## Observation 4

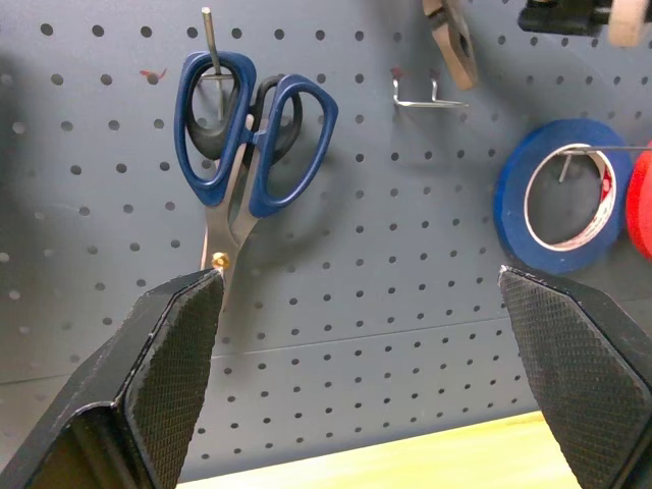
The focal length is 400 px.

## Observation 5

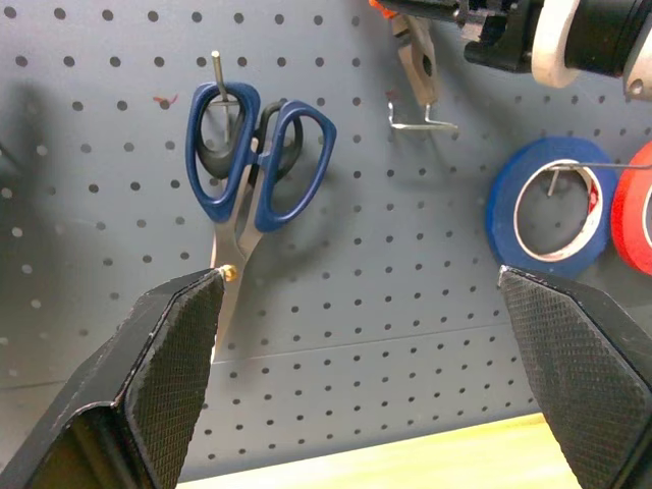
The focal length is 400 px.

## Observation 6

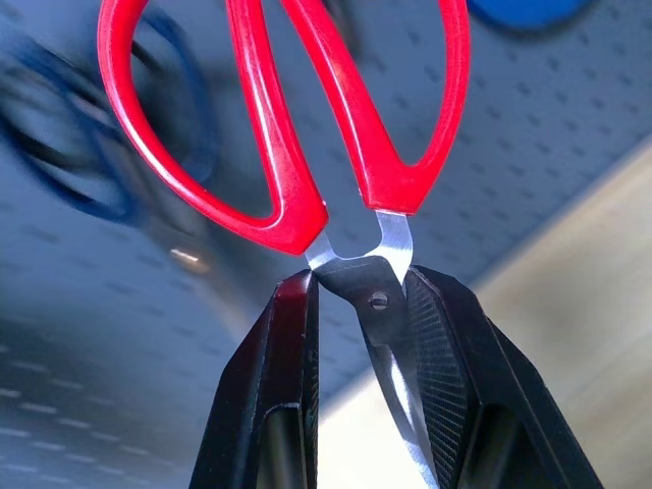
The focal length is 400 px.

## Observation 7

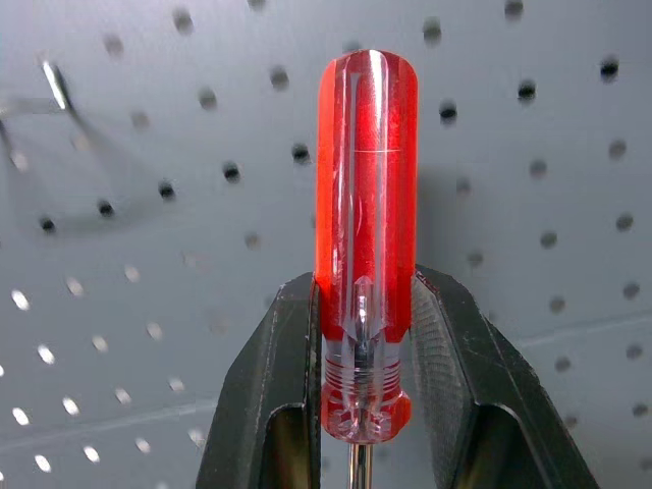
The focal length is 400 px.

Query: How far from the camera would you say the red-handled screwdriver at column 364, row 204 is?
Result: Around 3.6 in
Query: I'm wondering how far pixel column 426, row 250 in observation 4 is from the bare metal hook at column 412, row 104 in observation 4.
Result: Around 4.1 in
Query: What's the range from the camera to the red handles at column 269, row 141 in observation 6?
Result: Around 3.5 in
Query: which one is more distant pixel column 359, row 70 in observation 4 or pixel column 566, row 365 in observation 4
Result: Pixel column 359, row 70 in observation 4
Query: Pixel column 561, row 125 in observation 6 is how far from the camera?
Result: Around 10.9 in
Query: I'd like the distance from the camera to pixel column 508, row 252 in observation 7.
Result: Around 5.7 in
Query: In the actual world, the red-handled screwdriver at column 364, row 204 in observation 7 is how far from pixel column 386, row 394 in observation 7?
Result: Around 1.8 in
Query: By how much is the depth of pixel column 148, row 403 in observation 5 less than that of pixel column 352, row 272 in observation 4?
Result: 8.7 in
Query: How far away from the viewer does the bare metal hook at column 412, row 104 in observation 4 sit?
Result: Around 10.1 in
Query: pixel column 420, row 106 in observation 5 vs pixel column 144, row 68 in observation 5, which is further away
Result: Pixel column 420, row 106 in observation 5
